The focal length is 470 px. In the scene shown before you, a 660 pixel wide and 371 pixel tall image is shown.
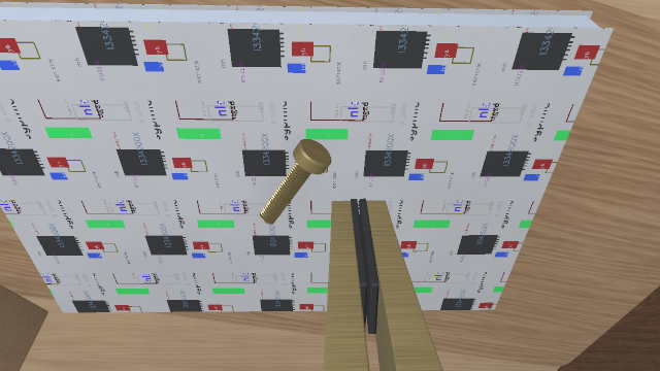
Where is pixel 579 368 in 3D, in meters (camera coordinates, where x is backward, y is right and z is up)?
(-1.644, 0.866, -0.637)

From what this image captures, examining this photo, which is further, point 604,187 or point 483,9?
point 604,187

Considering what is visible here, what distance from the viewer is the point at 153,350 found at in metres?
0.329

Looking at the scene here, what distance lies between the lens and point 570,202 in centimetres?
24.4

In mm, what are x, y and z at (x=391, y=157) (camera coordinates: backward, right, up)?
(-200, 26, 12)

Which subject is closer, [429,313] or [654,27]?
[654,27]

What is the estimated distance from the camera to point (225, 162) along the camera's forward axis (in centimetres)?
20.0

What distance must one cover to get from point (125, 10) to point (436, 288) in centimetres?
20.0

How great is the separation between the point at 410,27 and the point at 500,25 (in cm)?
3.4

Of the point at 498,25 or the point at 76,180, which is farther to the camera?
the point at 76,180

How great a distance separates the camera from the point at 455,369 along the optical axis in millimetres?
356

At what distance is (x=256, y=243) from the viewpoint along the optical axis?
233 mm

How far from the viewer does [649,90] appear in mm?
202

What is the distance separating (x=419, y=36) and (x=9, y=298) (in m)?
0.272

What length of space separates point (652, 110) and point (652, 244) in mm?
97

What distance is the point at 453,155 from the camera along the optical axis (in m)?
0.201

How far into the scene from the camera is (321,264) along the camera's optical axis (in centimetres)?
24.5
